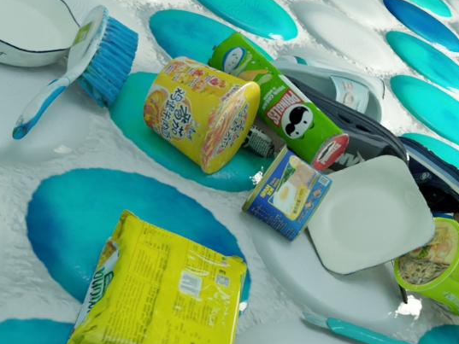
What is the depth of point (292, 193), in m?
1.014
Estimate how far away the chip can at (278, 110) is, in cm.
112.3
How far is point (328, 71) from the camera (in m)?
1.401
